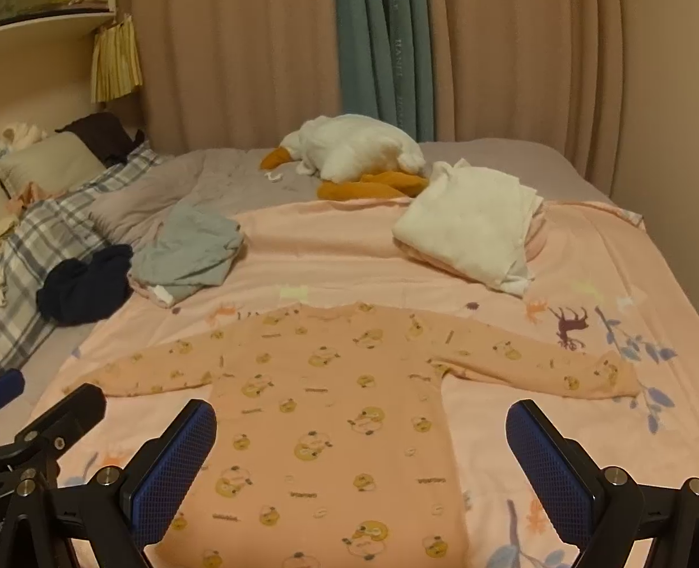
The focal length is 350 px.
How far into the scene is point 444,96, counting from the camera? 122.5 centimeters
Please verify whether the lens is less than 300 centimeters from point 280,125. yes
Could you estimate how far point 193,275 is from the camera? 74.2 centimeters
